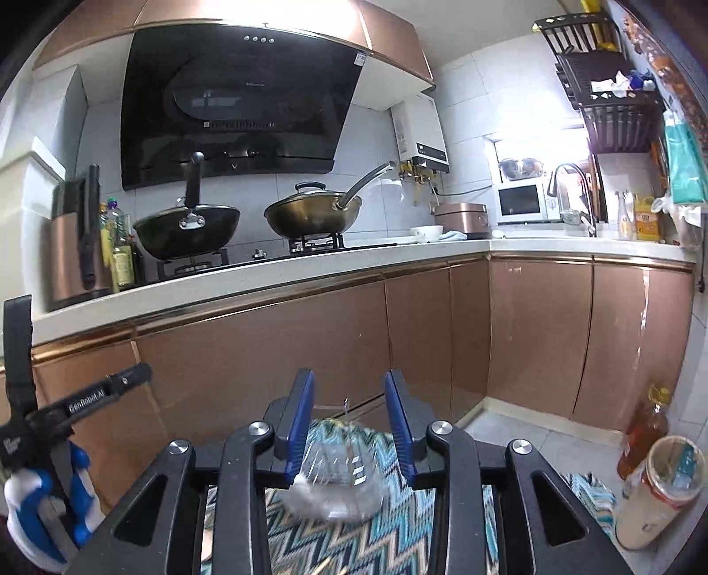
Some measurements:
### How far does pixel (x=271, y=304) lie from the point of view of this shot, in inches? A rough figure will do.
Around 20 inches.

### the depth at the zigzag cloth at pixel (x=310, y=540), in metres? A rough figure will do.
Depth: 0.26 metres.

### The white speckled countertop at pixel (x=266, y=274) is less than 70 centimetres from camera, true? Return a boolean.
True

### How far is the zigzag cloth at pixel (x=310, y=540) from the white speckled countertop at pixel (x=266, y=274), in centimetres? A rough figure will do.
About 45 centimetres, straight-line.

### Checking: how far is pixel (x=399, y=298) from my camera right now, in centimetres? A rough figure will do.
It's roughly 71 centimetres from the lens.

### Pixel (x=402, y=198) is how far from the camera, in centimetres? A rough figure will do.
Around 145 centimetres.

